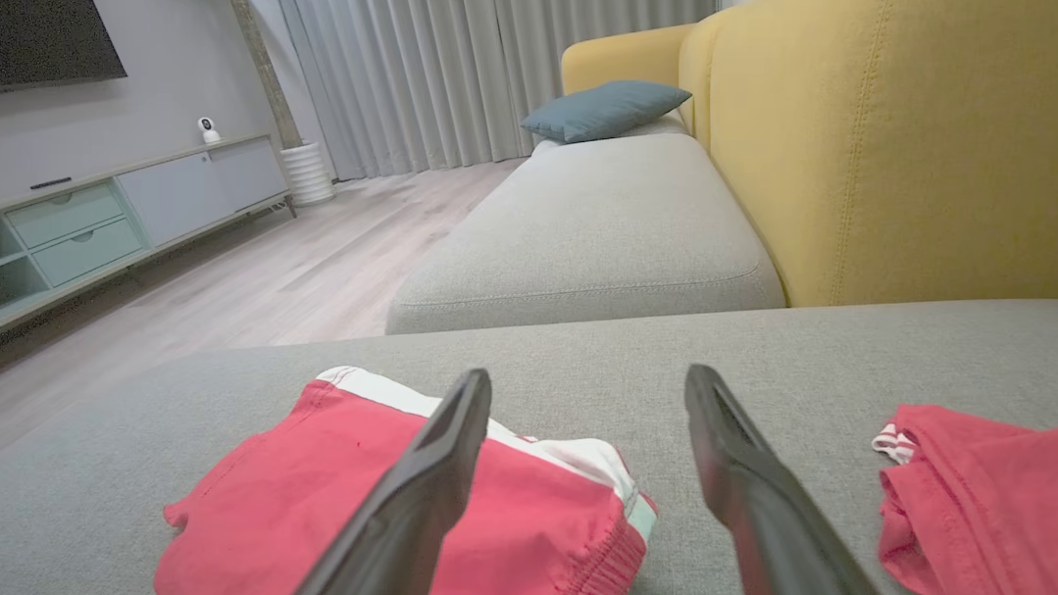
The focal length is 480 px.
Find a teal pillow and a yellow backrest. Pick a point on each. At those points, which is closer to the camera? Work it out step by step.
Teal pillow: at (591, 115), depth ≈ 157.4 cm
Yellow backrest: at (935, 102), depth ≈ 42.1 cm
Comparison: 42.1 < 157.4
Closer to the camera: yellow backrest
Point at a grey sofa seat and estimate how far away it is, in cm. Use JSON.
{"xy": [608, 237], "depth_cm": 69.1}
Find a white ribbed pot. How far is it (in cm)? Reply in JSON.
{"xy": [312, 188], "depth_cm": 316.0}
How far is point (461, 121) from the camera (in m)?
3.611
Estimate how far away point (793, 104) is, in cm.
58.6
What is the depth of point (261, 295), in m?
1.806
